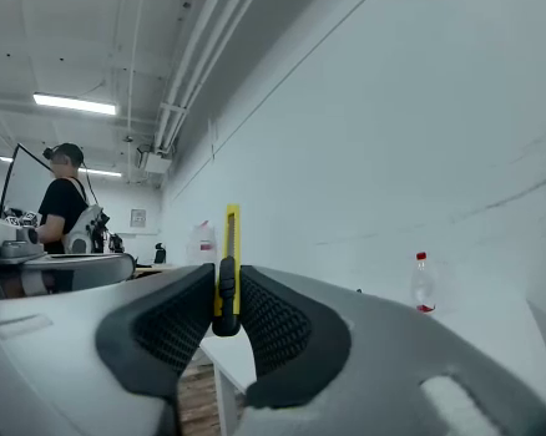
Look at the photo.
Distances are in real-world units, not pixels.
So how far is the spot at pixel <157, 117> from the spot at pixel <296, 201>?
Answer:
around 3.10 meters
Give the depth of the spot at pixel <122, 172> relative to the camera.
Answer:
around 3.94 meters
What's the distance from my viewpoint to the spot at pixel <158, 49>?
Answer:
around 1.55 meters
